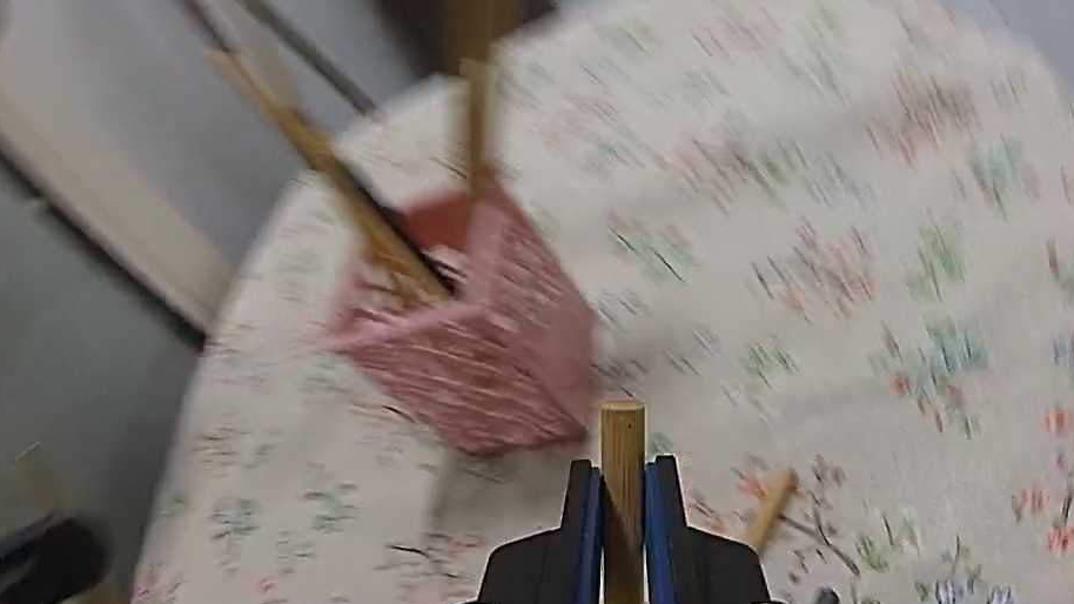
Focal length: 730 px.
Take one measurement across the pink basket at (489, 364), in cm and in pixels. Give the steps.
Physical size ≈ 9.4 cm
Opposite edges: (413, 417), (552, 251)
Apparent size = sqrt((552 - 413)^2 + (417 - 251)^2) = 217 px
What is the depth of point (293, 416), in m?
0.407
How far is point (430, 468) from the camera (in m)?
0.344
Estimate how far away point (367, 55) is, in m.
1.048
